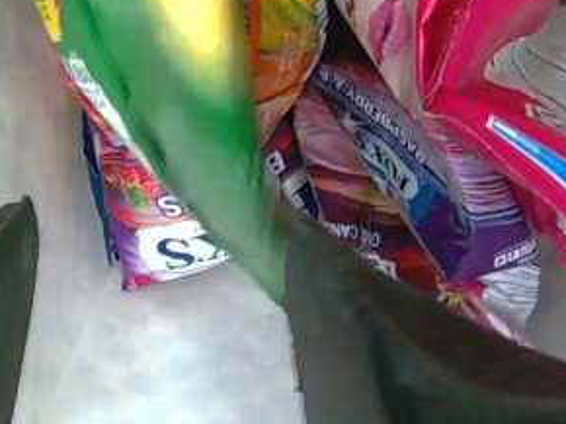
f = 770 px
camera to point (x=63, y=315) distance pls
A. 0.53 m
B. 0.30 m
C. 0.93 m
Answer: B
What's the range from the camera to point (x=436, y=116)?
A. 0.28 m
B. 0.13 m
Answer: B
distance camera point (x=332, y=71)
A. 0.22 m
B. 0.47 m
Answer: A
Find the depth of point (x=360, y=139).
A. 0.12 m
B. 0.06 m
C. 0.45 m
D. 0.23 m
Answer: D
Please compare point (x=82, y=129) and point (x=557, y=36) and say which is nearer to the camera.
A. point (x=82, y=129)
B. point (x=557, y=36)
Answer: B
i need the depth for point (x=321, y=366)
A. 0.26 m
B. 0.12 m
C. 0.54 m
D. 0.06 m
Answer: B
